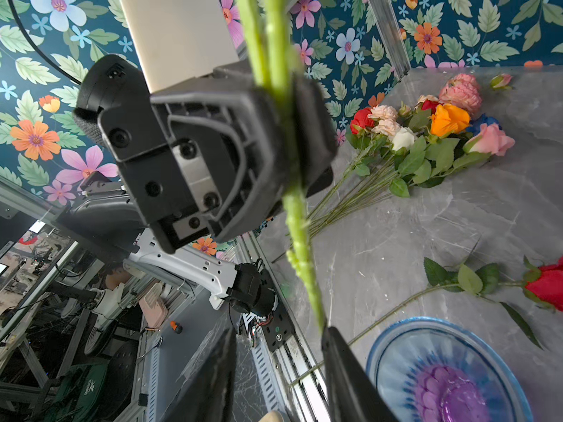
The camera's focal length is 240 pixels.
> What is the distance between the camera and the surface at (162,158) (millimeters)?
~109 millimeters.
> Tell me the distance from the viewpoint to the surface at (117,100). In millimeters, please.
~159 millimeters.
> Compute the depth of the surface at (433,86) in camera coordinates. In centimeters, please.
~65.1 centimeters.
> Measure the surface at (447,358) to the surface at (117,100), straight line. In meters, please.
~0.321 meters.
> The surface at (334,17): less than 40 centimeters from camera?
No.
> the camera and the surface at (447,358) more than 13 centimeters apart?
Yes.
